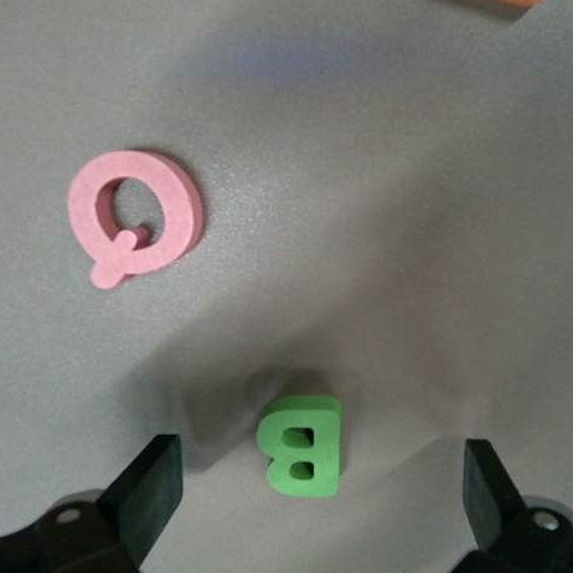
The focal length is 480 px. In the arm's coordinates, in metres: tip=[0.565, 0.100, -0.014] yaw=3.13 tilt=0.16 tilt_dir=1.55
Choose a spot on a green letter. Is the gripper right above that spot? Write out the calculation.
Green letter: at (298, 430)
Spot straight below the gripper: (323, 462)
Error right in the image ≈ -0.007 m
Error up in the image ≈ 0.019 m
Image right, in the arm's axes = (cos(yaw), sin(yaw)) = (cos(3.13), sin(3.13)) = (-1.000, 0.012)
Image up, in the arm's axes = (-sin(yaw), cos(yaw)) = (-0.012, -1.000)
Move = error right × image right + error up × image up = -0.007 × (-1.000, 0.012) + 0.019 × (-0.012, -1.000) = (0.007, -0.019) m
Goal = tip + move = (0.565, 0.100) + (0.007, -0.019) = (0.572, 0.081) m
Distance to move = √(0.007² + (-0.019)²) = 0.02025 m
Lined up (within 0.02 m)? 0.02025 ≥ 0.02, so no
